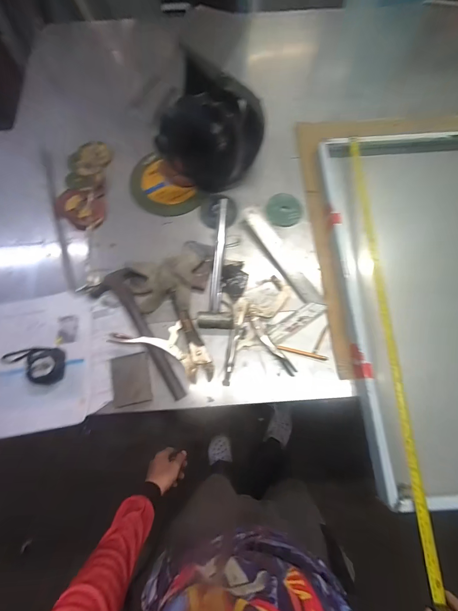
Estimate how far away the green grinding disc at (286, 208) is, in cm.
69.3
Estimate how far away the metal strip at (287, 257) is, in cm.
63.7
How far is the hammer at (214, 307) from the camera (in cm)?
62.0
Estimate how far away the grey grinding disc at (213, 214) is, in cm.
68.5
